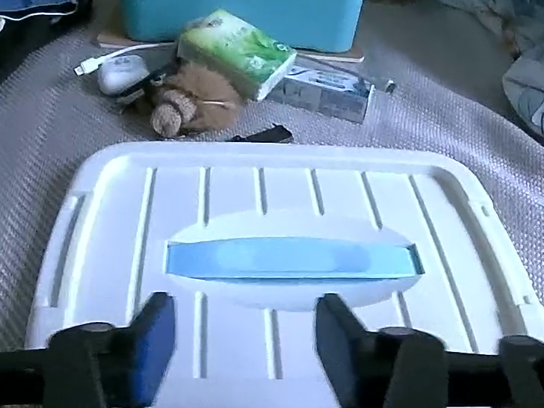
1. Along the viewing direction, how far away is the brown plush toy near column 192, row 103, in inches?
Somewhere near 15.2 in.
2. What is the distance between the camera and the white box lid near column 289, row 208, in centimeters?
Its depth is about 32.2 cm.
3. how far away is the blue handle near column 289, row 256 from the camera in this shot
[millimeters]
Somewhere near 292 mm.
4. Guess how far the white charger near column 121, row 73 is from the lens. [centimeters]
Looks like 43.5 cm.
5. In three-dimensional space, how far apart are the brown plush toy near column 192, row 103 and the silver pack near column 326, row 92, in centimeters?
That's roughly 10.9 cm.
